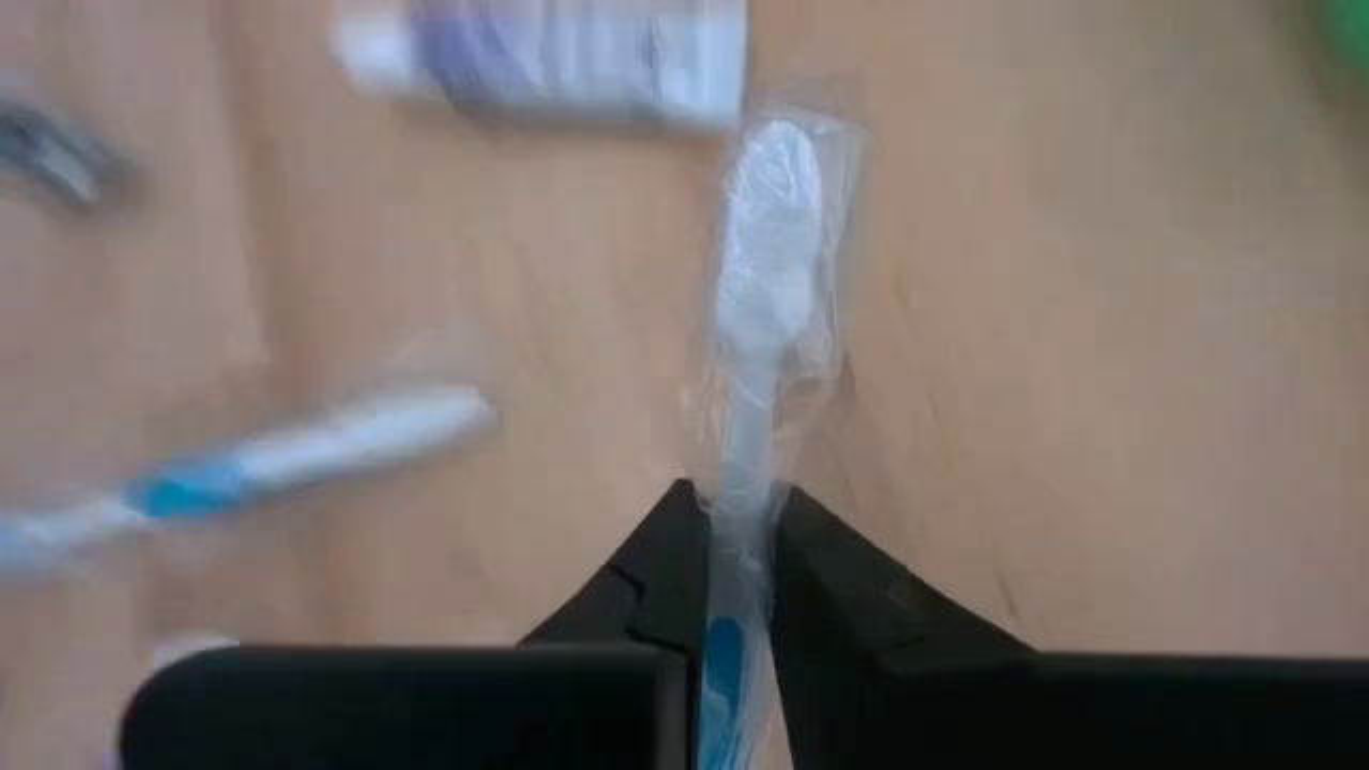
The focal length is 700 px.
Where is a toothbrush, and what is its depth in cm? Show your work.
Location: (392, 428)
Opposite edges: (233, 445), (249, 501)
Span in pixels = √((249 − 233)² + (501 − 445)²) = 58 px
True span ≈ 1.5 cm
Depth = focal length × true span / span in pixels = 700 × 1.5 / 58 = 18.1 cm
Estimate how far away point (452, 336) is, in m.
0.175
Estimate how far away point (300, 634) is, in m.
0.167
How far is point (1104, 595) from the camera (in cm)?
13.8
